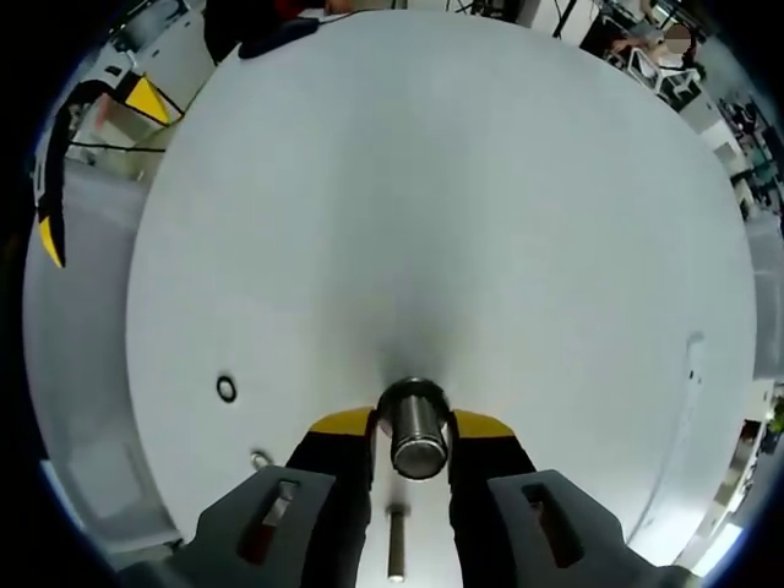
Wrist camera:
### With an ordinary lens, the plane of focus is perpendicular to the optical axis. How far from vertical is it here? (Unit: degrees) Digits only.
82

